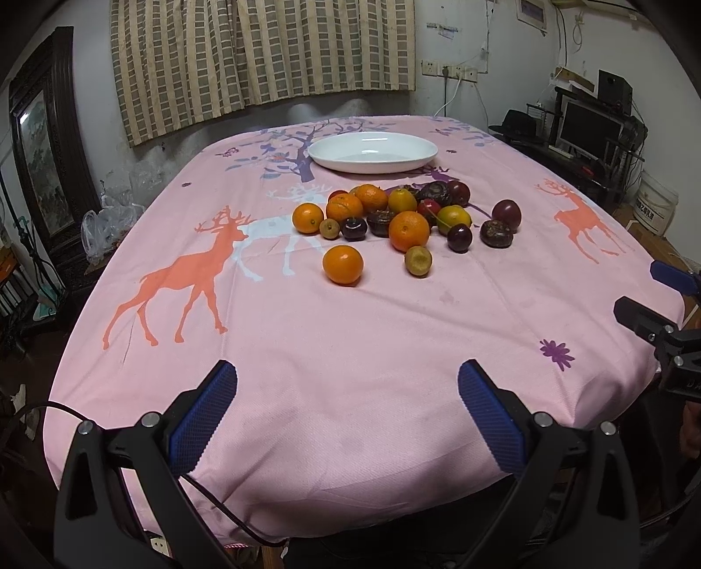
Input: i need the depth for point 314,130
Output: 69.2 centimetres
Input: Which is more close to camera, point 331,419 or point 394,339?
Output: Point 331,419
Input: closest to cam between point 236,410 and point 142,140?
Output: Point 236,410
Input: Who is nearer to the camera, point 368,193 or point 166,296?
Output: Point 166,296
